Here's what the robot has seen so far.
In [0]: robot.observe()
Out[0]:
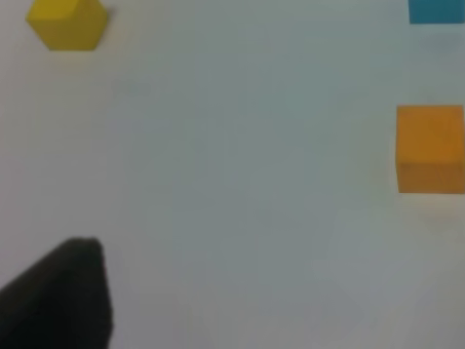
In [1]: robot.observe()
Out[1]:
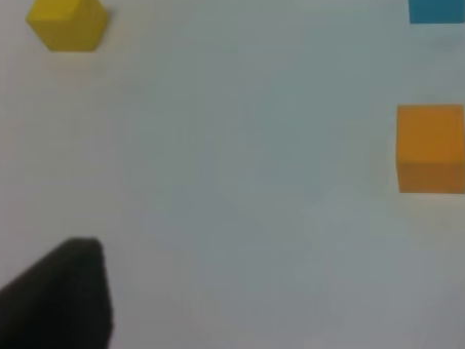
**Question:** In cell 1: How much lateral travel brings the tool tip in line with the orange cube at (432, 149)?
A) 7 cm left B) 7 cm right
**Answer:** B)

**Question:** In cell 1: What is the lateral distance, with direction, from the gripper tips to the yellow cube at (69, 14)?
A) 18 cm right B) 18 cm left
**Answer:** B)

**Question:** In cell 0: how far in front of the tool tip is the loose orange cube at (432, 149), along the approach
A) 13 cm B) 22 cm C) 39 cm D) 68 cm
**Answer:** B)

